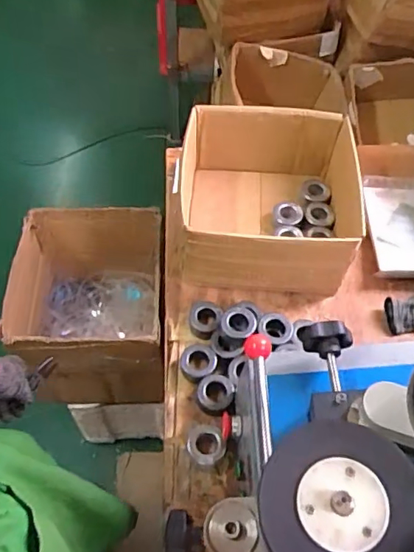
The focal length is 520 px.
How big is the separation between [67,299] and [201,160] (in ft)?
1.61

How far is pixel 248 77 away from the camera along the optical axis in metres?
1.46

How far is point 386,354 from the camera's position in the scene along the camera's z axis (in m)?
0.72

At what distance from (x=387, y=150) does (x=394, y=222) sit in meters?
0.24

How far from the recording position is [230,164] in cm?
115.6

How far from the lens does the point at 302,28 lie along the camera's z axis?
1.41 m

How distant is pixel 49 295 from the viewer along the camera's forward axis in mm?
1244

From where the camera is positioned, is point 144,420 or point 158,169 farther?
point 158,169

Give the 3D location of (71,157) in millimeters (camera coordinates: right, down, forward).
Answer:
(-552, -485, 2129)

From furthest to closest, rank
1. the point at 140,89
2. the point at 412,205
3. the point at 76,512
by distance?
1. the point at 140,89
2. the point at 412,205
3. the point at 76,512

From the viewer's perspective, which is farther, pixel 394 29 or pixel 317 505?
pixel 394 29

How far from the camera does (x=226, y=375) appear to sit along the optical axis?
2.901 feet

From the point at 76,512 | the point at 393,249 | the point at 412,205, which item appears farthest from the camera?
the point at 412,205

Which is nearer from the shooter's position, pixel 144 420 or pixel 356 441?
pixel 356 441

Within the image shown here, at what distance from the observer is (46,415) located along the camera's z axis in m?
1.44

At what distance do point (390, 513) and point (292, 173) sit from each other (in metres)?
0.85

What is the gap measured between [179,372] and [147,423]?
18.92 inches

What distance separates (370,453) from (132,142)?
187.3cm

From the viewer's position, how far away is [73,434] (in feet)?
4.71

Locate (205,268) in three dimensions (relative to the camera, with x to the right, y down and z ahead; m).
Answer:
(-0.003, -0.014, 0.947)

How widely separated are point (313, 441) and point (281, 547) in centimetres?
8.7

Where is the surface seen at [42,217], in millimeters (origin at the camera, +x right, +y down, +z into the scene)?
(-350, -124, 1112)

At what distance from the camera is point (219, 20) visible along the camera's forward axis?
1297 mm
